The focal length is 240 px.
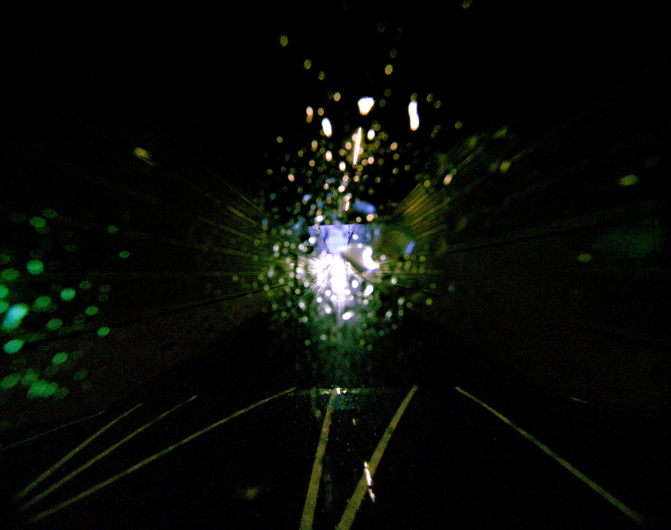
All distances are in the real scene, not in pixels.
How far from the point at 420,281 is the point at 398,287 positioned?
2.56m

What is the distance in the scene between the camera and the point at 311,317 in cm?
750

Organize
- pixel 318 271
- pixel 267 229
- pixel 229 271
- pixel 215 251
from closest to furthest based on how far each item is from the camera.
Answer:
pixel 215 251 < pixel 229 271 < pixel 267 229 < pixel 318 271

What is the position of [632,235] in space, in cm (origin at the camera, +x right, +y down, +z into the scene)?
(231, -25, 184)

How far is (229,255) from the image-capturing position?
548 centimetres

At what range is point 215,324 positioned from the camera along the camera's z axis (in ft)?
15.8

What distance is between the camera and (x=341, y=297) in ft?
37.6

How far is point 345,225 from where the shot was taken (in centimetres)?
1835

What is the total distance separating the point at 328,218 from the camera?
694 inches

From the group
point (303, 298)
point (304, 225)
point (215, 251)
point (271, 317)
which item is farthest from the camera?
point (304, 225)

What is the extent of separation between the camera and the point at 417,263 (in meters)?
6.81

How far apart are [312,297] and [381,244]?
4.63m

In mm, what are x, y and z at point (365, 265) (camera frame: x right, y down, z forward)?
(2482, -208, 20109)

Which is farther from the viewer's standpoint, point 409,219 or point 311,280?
point 311,280

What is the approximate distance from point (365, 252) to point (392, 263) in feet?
33.3

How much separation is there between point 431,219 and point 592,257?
392 cm

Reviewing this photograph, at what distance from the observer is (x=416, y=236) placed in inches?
268

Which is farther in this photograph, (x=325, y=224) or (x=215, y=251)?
(x=325, y=224)

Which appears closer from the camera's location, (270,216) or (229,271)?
(229,271)

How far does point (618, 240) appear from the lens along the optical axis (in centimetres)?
194

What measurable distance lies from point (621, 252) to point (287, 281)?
10.8 meters

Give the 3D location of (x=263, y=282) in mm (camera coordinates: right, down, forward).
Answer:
(-2456, 510, 7861)

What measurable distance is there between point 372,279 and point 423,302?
996 centimetres
